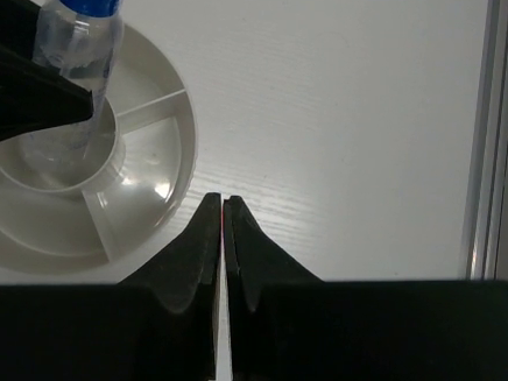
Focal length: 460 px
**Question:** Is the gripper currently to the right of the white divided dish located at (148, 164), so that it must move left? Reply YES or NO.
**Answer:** YES

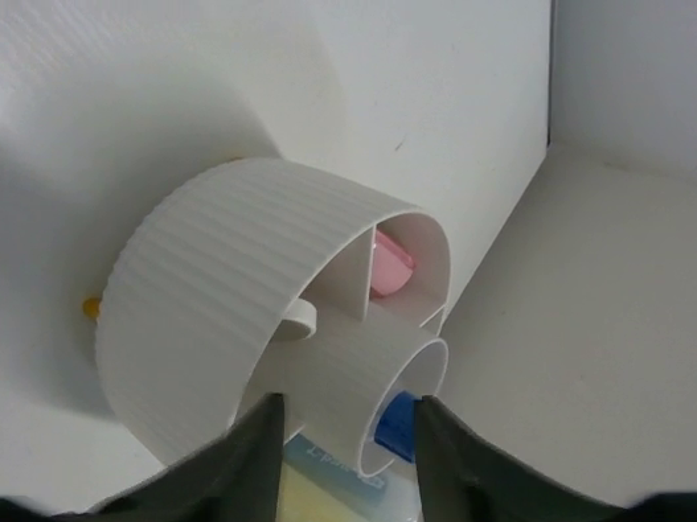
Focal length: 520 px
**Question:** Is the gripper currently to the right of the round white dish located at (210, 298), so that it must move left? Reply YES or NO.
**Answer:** YES

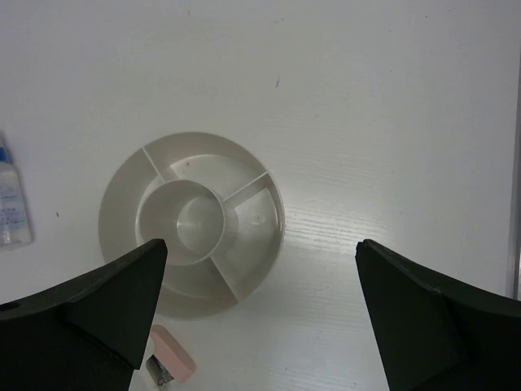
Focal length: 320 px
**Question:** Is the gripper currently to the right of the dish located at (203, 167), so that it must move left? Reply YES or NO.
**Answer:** YES

